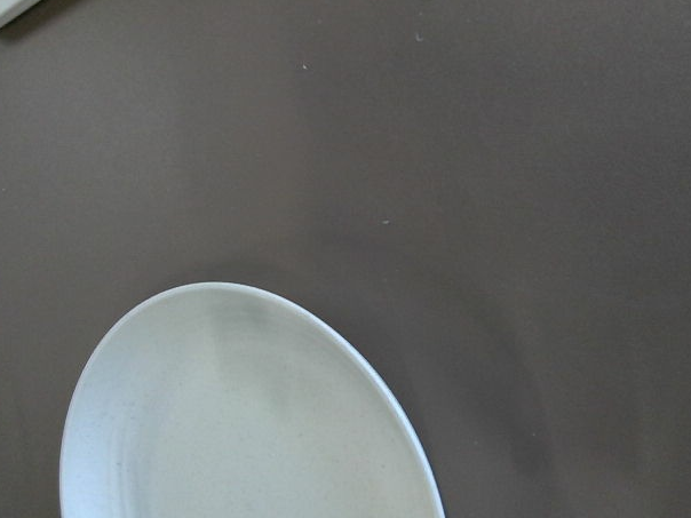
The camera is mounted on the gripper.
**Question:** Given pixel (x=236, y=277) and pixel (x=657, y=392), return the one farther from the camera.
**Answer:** pixel (x=236, y=277)

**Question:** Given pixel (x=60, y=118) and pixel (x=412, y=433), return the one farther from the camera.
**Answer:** pixel (x=60, y=118)

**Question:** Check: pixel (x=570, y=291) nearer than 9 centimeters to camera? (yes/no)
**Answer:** no

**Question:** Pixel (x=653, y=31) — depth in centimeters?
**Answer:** 17.0 centimeters

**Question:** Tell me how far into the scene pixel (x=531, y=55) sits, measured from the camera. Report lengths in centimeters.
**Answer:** 18.8 centimeters

